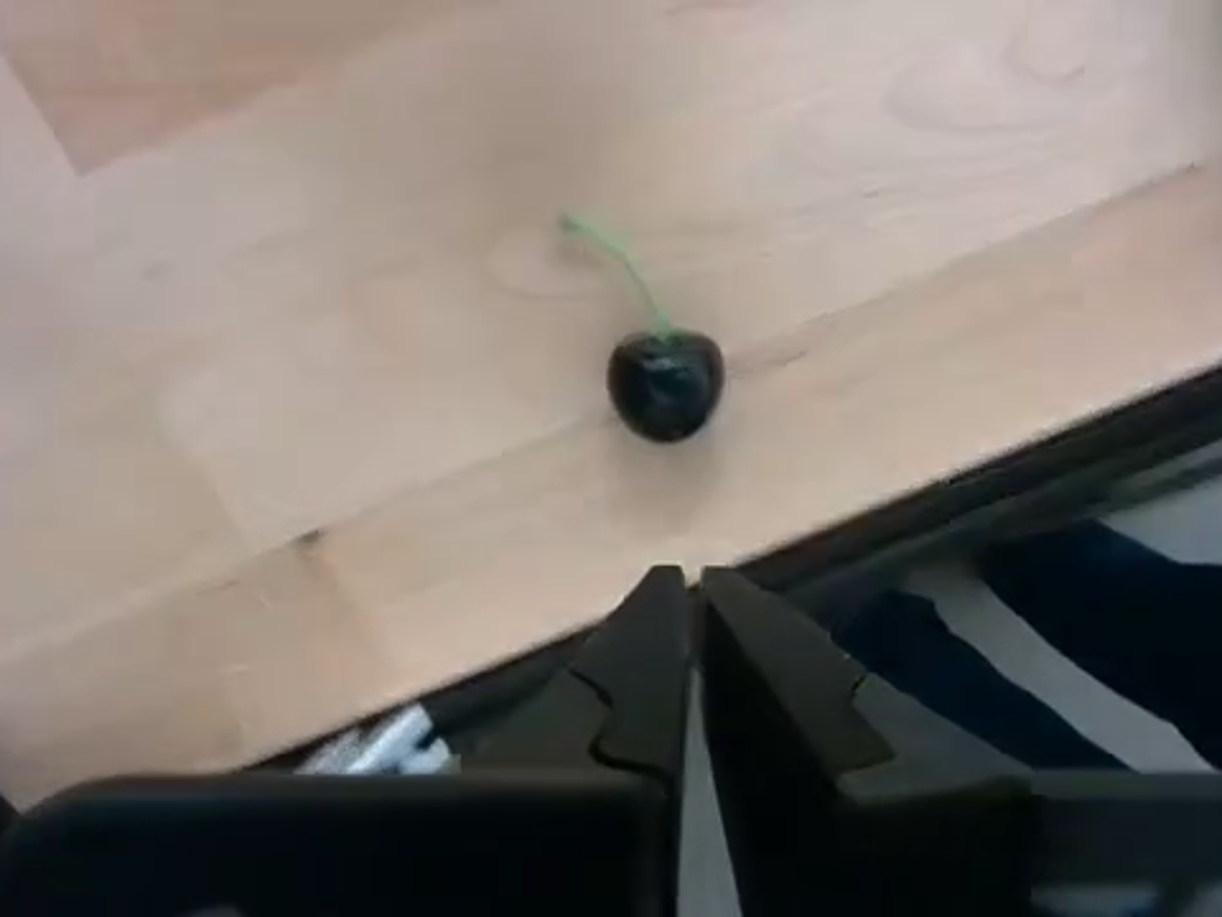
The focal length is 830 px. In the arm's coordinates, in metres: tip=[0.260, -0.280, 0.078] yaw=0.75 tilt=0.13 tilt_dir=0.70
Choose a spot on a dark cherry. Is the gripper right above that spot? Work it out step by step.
Dark cherry: pixel (665, 368)
Where the gripper would land: (628, 423)
Gap right in the picture: about 0.007 m
Gap up in the picture: about 0.014 m
Picture right, in the arm's axes = (cos(yaw), sin(yaw)) = (cos(0.75), sin(0.75)) = (0.732, 0.682)
Picture up, in the arm's axes = (-sin(yaw), cos(yaw)) = (-0.682, 0.732)
Move = gap right * picture right + gap up * picture up = 0.007 * (0.732, 0.682) + 0.014 * (-0.682, 0.732) = (-0.004, 0.015) m
New position = tip + move = (0.260, -0.280) + (-0.004, 0.015) = (0.256, -0.265) m
Distance to move = sqrt((-0.004)^2 + 0.015^2) = 0.016 m
Lined up (within 0.02 m)? 0.016 < 0.02, so yes
